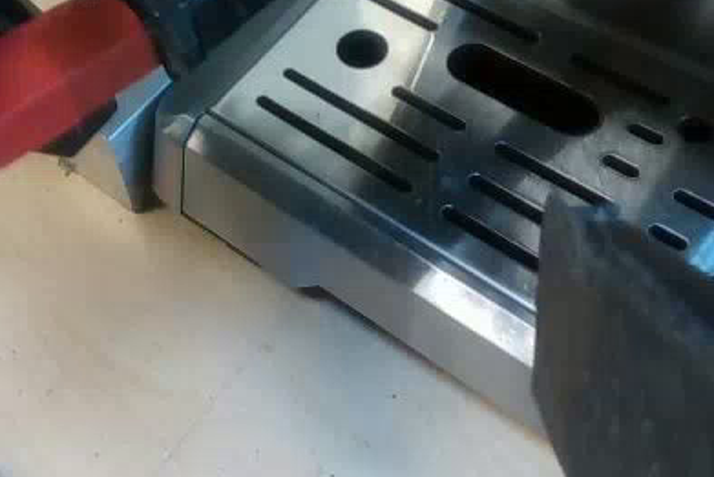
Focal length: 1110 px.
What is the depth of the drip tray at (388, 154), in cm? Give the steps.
True size: about 13.0 cm
Edges: (398, 336), (583, 23)
Size in pixels = sqrt((583 - 398)^2 + (336 - 23)^2) = 364 px
Distance from the camera = focal length * true size / size in pixels = 1110 * 13.0 / 364 = 39.6 cm
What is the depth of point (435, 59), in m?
0.400
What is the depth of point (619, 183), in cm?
35.8
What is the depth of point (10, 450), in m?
0.392
